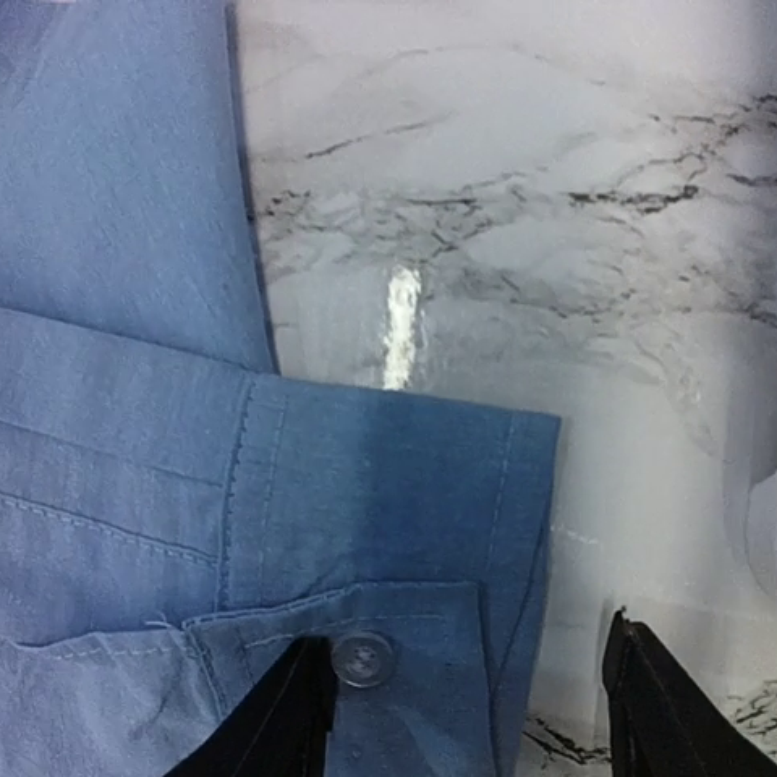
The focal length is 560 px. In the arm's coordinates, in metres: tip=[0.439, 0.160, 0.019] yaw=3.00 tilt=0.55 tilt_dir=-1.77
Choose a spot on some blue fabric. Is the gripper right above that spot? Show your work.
Blue fabric: pixel (170, 510)
Going straight down, the gripper lands at: (456, 662)
Offset right in the image ≈ -0.054 m
Offset up in the image ≈ 0.029 m
Image right, in the arm's axes = (cos(yaw), sin(yaw)) = (cos(3.00), sin(3.00)) = (-0.990, 0.141)
Image up, in the arm's axes = (-sin(yaw), cos(yaw)) = (-0.141, -0.990)
Move = offset right * image right + offset up * image up = -0.054 * (-0.990, 0.141) + 0.029 * (-0.141, -0.990) = (0.049, -0.036) m
Goal = tip + move = (0.439, 0.160) + (0.049, -0.036) = (0.488, 0.124) m
Length of the move = sqrt(0.049^2 + (-0.036)^2) = 0.061 m
Lined up (within 0.02 m)? 0.061 >= 0.02, so no
